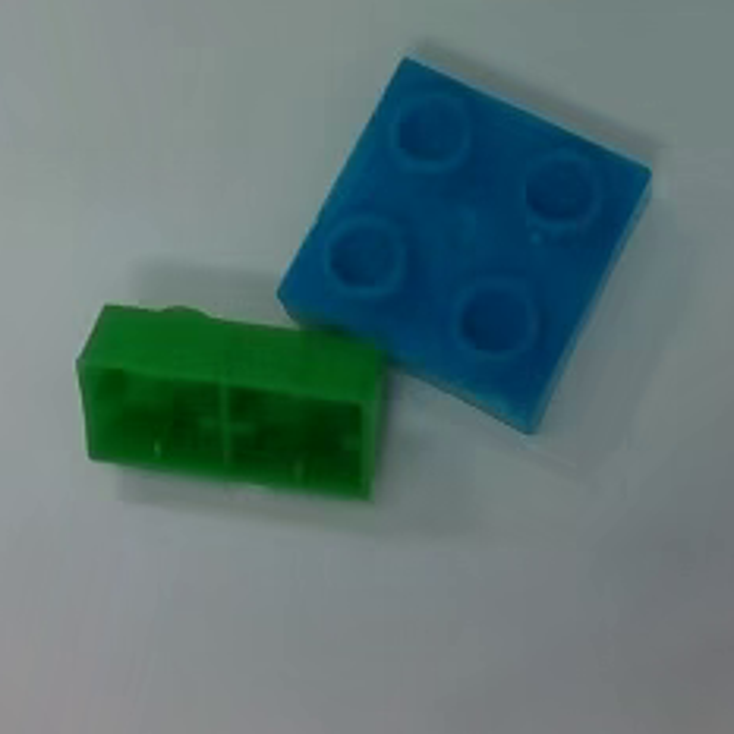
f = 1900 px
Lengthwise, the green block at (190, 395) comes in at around 3.2 centimetres.
